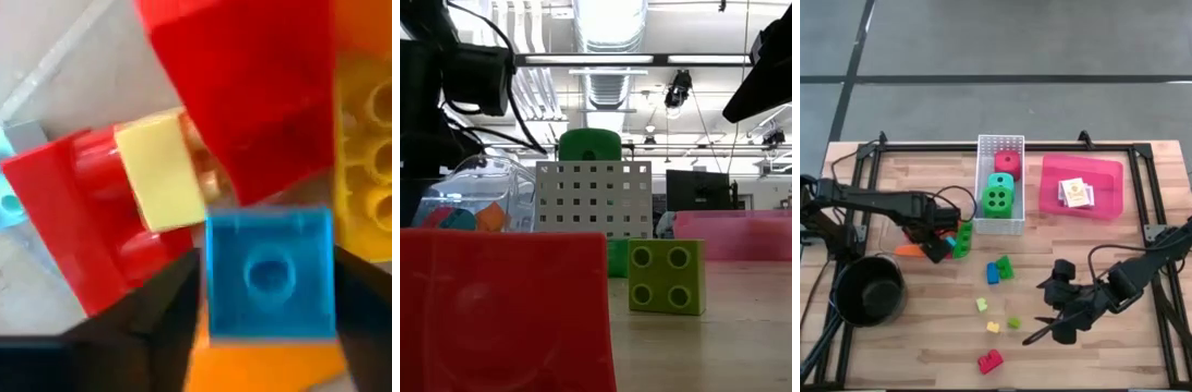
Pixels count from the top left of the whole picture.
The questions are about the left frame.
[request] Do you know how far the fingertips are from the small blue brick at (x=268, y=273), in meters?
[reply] 0.023m.
